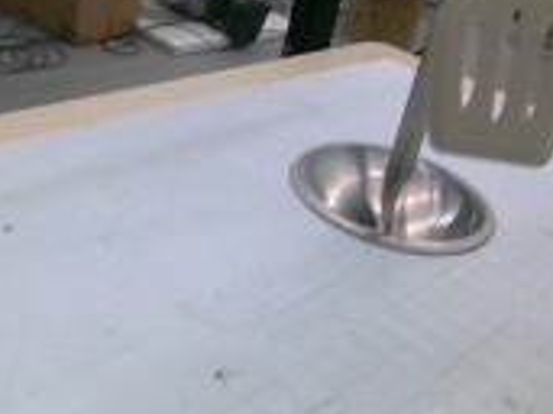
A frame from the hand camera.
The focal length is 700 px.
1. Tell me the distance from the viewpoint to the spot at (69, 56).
around 221.9 centimetres
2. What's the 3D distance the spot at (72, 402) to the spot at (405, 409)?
around 15.5 centimetres
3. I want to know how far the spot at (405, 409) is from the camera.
around 34.3 centimetres
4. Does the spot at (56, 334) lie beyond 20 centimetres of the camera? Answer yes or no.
yes
